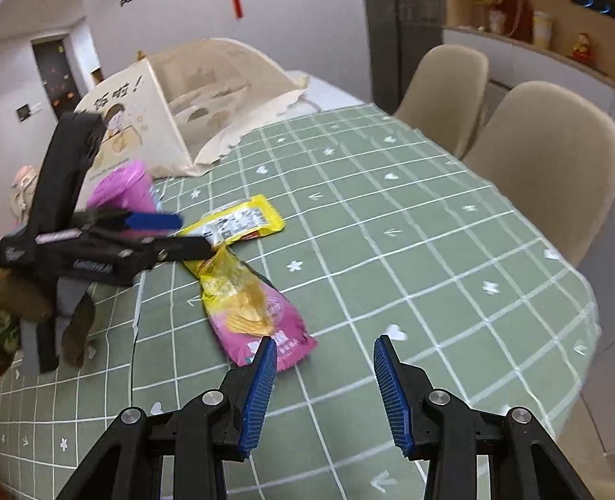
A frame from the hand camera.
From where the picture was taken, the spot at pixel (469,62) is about 676 mm away.
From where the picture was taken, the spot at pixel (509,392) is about 144 mm away.
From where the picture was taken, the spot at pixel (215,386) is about 190 mm away.
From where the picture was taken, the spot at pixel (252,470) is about 143 mm away.
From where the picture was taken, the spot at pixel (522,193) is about 527 mm away.
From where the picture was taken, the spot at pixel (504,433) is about 53 mm away.
